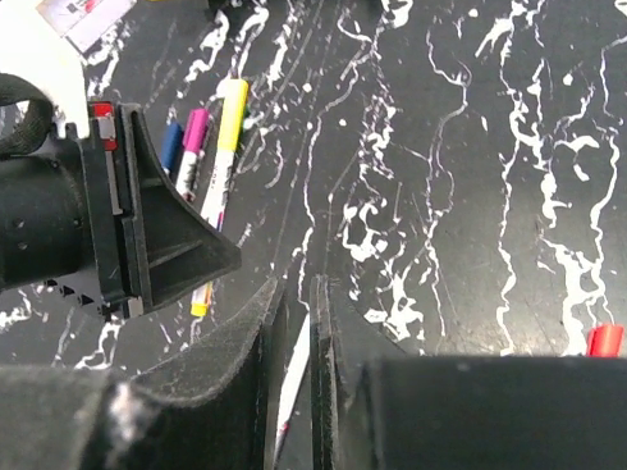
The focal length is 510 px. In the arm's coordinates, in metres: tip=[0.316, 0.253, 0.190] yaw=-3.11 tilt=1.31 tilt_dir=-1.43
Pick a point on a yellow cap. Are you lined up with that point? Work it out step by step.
Yellow cap: at (236, 86)
Where the gripper would land if lowered straight down: (418, 364)
Offset right in the picture: about -0.127 m
Offset up in the picture: about 0.226 m
Picture right, in the arm's axes = (cos(yaw), sin(yaw)) = (cos(-3.11), sin(-3.11)) = (-1.000, -0.032)
Picture up, in the arm's axes = (-sin(yaw), cos(yaw)) = (0.032, -1.000)
Move = offset right * picture right + offset up * picture up = -0.127 * (-1.000, -0.032) + 0.226 * (0.032, -1.000) = (0.134, -0.222) m
Goal = tip + move = (0.316, 0.253) + (0.134, -0.222) = (0.450, 0.031) m
Distance to move = sqrt(0.134^2 + (-0.222)^2) = 0.259 m
Lined up (within 0.02 m)? 0.259 >= 0.02, so no
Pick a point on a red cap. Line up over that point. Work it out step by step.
Red cap: at (604, 338)
Where the gripper would land if lowered straight down: (418, 364)
Offset right in the picture: about 0.099 m
Offset up in the picture: about 0.006 m
Picture right, in the arm's axes = (cos(yaw), sin(yaw)) = (cos(-3.11), sin(-3.11)) = (-1.000, -0.032)
Picture up, in the arm's axes = (-sin(yaw), cos(yaw)) = (0.032, -1.000)
Move = offset right * picture right + offset up * picture up = 0.099 * (-1.000, -0.032) + 0.006 * (0.032, -1.000) = (-0.099, -0.009) m
Goal = tip + move = (0.316, 0.253) + (-0.099, -0.009) = (0.217, 0.244) m
Distance to move = sqrt((-0.099)^2 + (-0.009)^2) = 0.099 m
Lined up before moving (within 0.02 m)? 0.099 >= 0.02, so no
